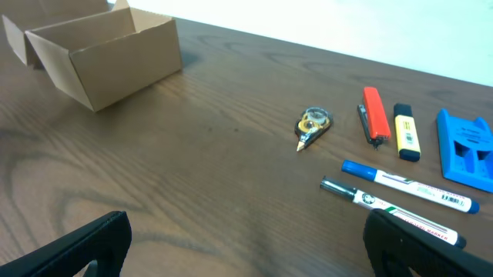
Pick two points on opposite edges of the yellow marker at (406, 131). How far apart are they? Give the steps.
Actual size ≈ 2.7 cm
Edge pixels: (396, 133), (416, 131)
Apparent size = √((416 − 396)² + (133 − 131)²) = 20 px
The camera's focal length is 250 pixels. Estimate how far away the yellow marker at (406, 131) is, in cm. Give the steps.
Depth = focal length × actual size ÷ apparent size = 250 × 2.7 ÷ 20 = 33.8 cm
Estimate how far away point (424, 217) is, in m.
0.263
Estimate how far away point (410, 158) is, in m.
0.321
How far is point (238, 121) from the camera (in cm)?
38.6
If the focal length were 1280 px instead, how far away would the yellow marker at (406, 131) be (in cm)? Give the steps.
Depth = focal length × actual size ÷ apparent size = 1280 × 2.7 ÷ 20 = 172.8 cm
